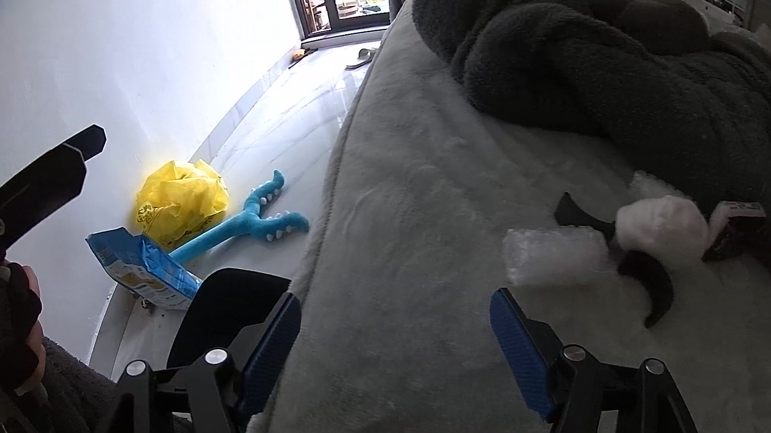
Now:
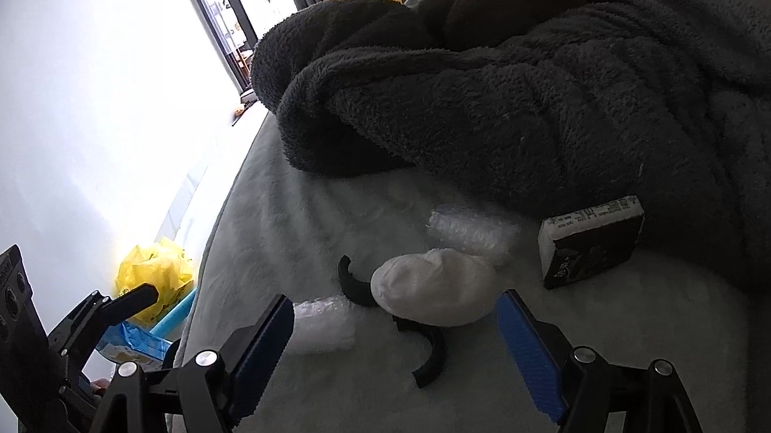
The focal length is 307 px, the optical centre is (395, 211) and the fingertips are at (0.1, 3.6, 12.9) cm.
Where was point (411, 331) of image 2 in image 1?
[629, 277]
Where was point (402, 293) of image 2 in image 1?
[677, 226]
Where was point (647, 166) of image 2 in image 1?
[766, 185]
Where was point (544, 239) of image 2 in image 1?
[719, 215]
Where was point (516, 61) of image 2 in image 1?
[685, 76]
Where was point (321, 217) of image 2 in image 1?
[511, 153]
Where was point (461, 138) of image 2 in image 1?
[667, 121]
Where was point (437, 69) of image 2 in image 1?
[642, 57]
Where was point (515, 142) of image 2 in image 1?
[698, 138]
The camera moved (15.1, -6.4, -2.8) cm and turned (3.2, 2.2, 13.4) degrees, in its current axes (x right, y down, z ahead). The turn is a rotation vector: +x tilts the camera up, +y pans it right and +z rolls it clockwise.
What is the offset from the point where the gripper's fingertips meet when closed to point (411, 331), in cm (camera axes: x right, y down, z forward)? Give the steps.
Match in image 1: (629, 277)
Lens distortion: too large to triangulate
Estimated depth ≈ 18.9 cm
Right of the camera ≈ 1.1 cm
Down from the camera ≈ 7.9 cm
From the fingertips = (right, down, depth) − fingertips = (1.1, 7.9, 18.9) − (0.1, 3.6, 12.9) = (1.0, 4.3, 6.0) cm
Would closing now pinch that exact spot? no
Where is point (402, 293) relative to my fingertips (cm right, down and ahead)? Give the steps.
Match in image 1: (677, 226)
Lens distortion: too large to triangulate
Estimated depth ≈ 15.3 cm
Right of the camera = (x − centre x) × depth ÷ focal length = (402 − 395) × 15.3 ÷ 307 = 0.3 cm
Down from the camera = (y − centre y) × depth ÷ focal length = (293 − 211) × 15.3 ÷ 307 = 4.1 cm
From the fingertips = (right, down, depth) − fingertips = (0.3, 4.1, 15.3) − (0.1, 3.6, 12.9) = (0.2, 0.5, 2.4) cm
Would closing now pinch that exact spot? no
